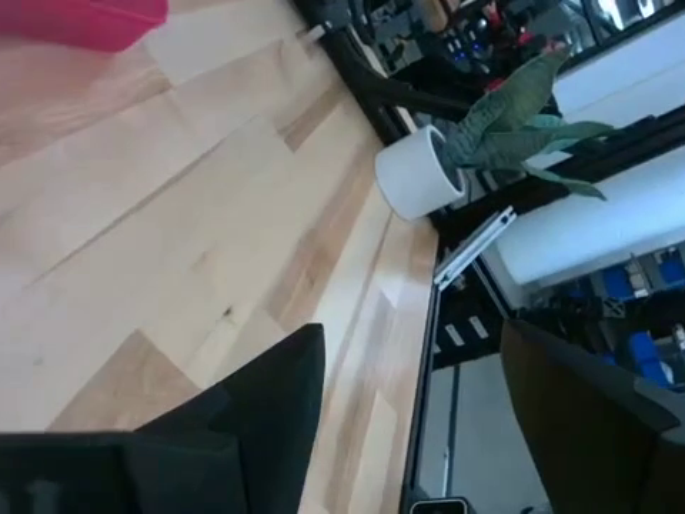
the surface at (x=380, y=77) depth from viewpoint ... 58.1 centimeters
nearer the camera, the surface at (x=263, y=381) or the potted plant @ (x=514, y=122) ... The surface at (x=263, y=381)
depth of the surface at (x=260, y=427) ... 6.5 centimeters
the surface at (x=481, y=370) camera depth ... 316.4 centimeters
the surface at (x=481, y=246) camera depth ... 61.8 centimeters
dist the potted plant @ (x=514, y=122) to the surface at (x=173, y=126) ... 35.8 centimeters
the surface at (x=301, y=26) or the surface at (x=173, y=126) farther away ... The surface at (x=301, y=26)
